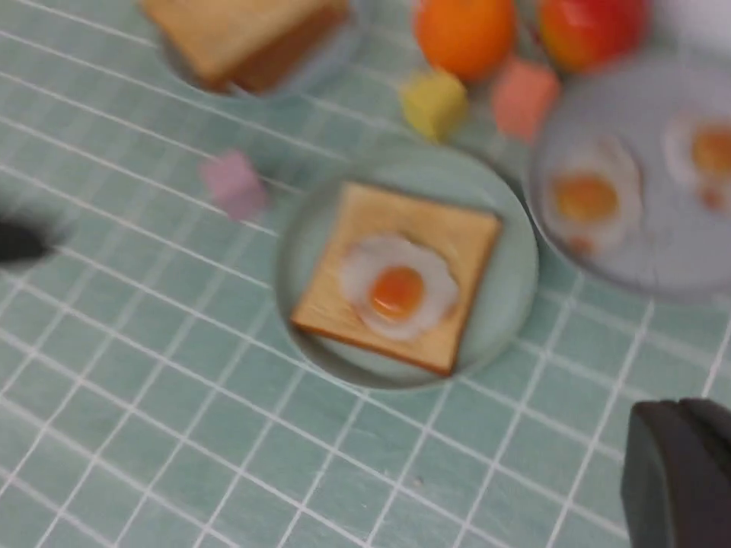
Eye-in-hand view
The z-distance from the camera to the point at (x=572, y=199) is 476 millimetres.
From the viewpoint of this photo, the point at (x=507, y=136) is 520 millimetres away.
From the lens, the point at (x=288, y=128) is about 568 millimetres away.
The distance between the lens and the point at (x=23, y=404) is 510 millimetres.
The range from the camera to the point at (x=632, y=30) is 472 millimetres.
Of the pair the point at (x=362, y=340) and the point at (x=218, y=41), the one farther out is the point at (x=218, y=41).
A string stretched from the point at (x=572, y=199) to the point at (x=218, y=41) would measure 300 millimetres.
